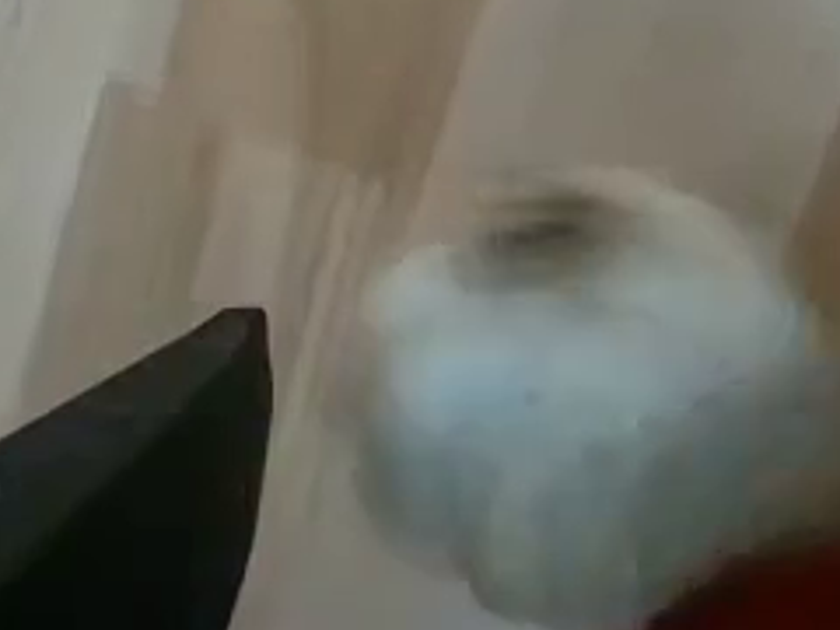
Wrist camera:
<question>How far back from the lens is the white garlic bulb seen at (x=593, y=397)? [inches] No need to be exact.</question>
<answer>5 inches</answer>
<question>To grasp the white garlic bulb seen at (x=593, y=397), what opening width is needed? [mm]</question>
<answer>60 millimeters</answer>
